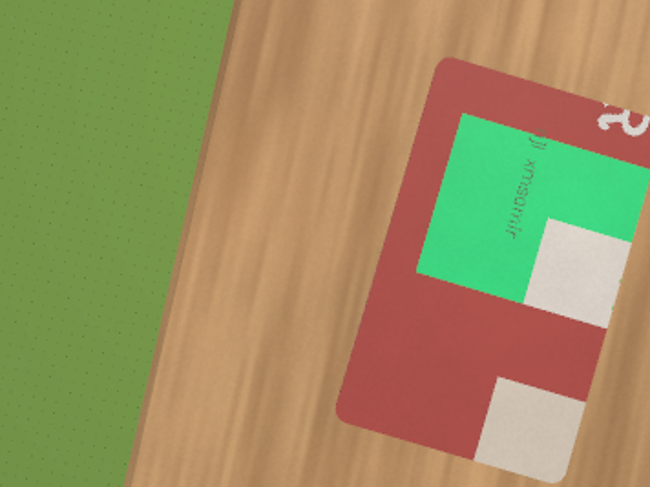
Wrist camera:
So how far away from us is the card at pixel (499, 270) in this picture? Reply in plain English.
183 millimeters from the camera.
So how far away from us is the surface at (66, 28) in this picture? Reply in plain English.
977 millimeters from the camera.
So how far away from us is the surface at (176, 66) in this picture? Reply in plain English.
979 millimeters from the camera.
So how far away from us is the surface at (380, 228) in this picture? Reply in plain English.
183 millimeters from the camera.
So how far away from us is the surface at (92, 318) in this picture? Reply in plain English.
989 millimeters from the camera.
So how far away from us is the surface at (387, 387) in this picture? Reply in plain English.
183 millimeters from the camera.
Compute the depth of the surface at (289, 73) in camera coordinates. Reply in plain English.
Estimated at 182 millimeters.
